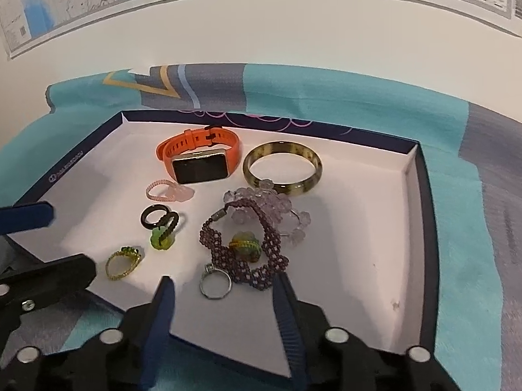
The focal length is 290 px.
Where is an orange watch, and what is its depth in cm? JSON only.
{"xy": [214, 164], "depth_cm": 21.5}
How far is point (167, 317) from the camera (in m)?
0.10
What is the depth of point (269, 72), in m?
0.29
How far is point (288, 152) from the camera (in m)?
0.24
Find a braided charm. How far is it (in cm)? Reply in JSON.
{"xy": [258, 277], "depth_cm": 15.4}
